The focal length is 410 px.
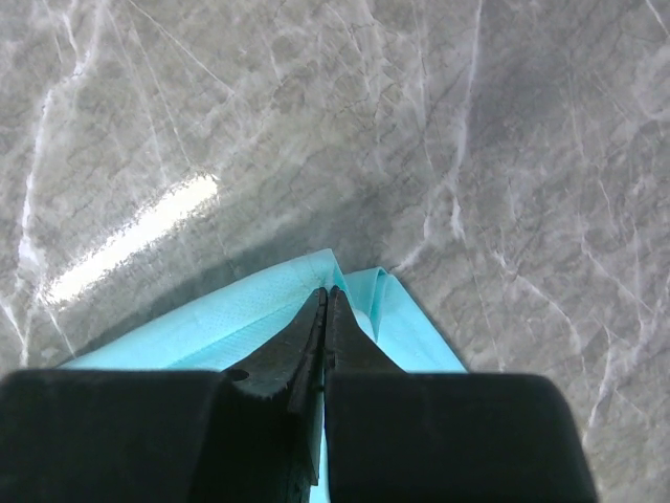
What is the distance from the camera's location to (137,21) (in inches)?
7.09

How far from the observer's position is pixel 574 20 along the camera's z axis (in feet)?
0.628

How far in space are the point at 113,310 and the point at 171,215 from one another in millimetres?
62

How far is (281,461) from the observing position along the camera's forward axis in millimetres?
60

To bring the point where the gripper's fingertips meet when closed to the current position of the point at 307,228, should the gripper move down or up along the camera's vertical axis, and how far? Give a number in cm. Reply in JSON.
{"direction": "up", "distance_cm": 2.9}

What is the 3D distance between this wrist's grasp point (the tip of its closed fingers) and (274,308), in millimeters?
54

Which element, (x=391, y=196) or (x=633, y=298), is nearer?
(x=391, y=196)

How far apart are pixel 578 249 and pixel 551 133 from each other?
0.214 feet

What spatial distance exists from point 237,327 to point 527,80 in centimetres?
18.4

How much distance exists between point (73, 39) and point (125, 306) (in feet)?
0.419

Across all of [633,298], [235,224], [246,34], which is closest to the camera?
[246,34]

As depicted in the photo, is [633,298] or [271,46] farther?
[633,298]

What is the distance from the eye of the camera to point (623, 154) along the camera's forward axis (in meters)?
0.210

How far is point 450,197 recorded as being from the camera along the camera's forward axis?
21.0 cm

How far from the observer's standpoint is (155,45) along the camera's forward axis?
183 mm

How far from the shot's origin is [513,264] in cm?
22.2

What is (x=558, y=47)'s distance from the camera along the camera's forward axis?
0.194 metres

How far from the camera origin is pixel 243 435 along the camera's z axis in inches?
1.68

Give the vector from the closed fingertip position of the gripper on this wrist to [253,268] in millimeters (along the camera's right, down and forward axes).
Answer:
(-41, -8, 65)

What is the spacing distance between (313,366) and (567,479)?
0.186 ft

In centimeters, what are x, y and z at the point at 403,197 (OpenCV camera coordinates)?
(3.1, -2.6, 20.9)

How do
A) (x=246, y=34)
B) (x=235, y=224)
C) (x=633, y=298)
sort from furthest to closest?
(x=633, y=298), (x=235, y=224), (x=246, y=34)

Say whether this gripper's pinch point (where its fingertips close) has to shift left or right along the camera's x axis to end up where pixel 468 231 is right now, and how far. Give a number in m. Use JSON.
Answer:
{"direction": "right", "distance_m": 0.071}

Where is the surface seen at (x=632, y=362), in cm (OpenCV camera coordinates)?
(17.4, 6.7, 24.4)

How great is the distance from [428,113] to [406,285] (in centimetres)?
8.8

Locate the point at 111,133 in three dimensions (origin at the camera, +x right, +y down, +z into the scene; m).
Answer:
(-0.109, -0.054, 0.192)

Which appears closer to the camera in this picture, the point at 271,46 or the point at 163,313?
the point at 271,46
